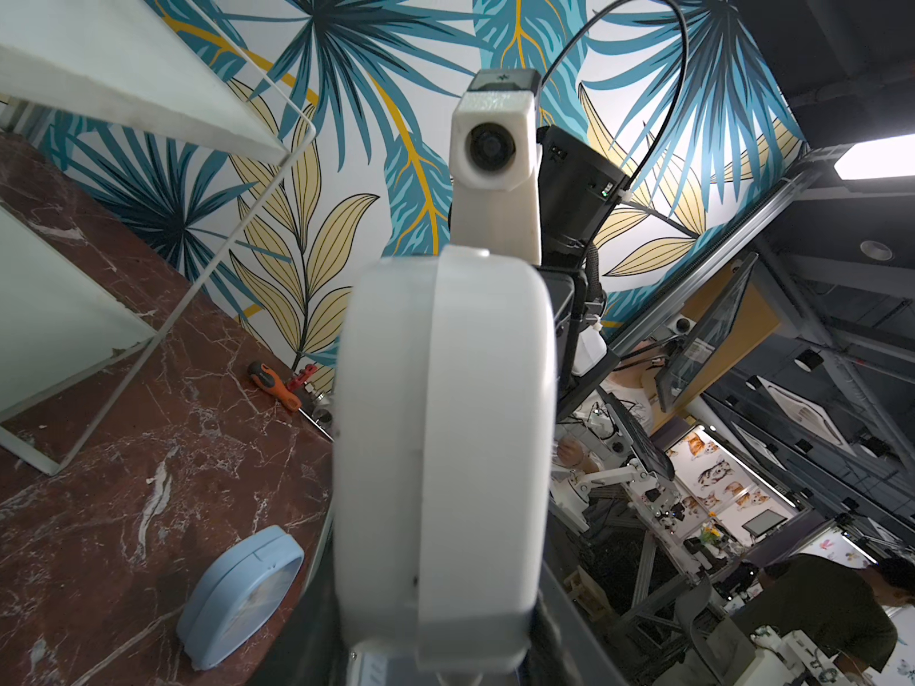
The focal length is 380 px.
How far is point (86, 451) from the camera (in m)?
0.369
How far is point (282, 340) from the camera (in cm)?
77.7
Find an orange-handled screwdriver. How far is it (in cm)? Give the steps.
Location: (262, 375)
Opposite edges: (250, 365), (300, 407)
Size in pixels = sqrt((300 - 250)^2 + (407 - 365)^2) = 65 px
Actual size ≈ 10.3 cm
Depth = focal length * actual size / size in pixels = 380 * 10.3 / 65 = 60.2 cm
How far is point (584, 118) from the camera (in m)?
0.661
